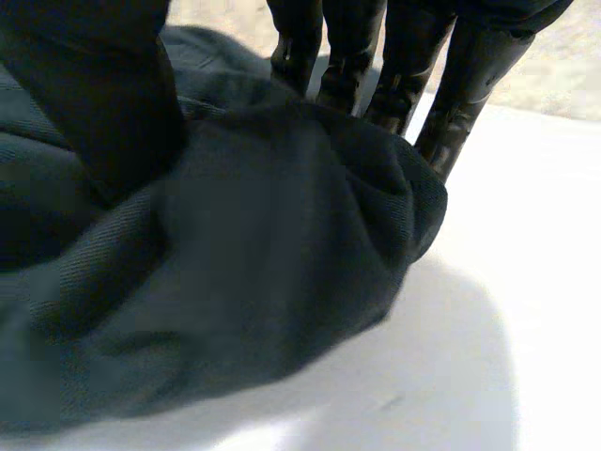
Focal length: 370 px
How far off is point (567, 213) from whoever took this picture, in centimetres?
22.3 cm
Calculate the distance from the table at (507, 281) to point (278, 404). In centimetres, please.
11.4 cm
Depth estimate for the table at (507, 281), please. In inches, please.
6.2 in
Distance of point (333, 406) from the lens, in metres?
0.103 m
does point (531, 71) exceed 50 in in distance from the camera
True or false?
False
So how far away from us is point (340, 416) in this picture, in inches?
4.0 in
